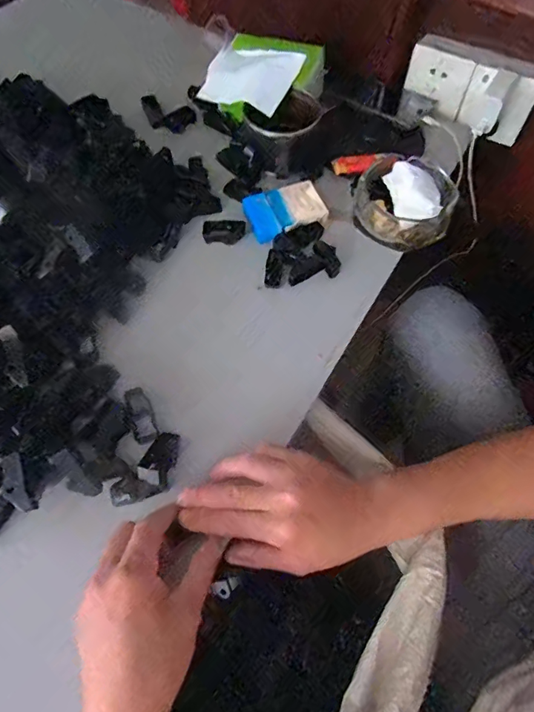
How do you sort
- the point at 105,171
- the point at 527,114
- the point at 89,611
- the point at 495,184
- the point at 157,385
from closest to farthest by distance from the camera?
the point at 89,611, the point at 157,385, the point at 105,171, the point at 527,114, the point at 495,184

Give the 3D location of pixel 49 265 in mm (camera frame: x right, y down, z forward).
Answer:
(-219, -91, 449)

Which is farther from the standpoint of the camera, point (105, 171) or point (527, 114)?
point (527, 114)

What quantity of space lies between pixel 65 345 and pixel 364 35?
591 millimetres

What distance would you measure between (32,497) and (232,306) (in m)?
0.265

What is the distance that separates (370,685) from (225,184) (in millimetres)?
551

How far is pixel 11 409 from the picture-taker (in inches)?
15.45

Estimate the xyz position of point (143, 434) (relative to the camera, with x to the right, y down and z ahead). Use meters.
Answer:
(-0.115, 0.073, 0.413)

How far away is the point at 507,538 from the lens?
0.422 metres

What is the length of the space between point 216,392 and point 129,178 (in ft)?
0.867

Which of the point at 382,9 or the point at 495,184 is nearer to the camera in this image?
the point at 382,9

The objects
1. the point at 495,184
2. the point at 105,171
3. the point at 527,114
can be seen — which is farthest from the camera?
the point at 495,184

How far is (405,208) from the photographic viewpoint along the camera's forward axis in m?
0.517

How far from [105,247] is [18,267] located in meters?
0.085

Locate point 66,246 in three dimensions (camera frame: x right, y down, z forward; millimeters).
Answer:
(-204, -111, 454)

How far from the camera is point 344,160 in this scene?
56.7 centimetres

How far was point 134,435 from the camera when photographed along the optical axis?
0.411 meters

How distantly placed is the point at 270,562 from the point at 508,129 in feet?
2.116

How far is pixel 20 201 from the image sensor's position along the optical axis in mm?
450

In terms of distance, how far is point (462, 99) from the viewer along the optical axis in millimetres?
620

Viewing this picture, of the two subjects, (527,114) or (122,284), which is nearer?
(122,284)

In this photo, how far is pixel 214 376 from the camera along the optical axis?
45.9 cm

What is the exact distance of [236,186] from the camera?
1.863 ft
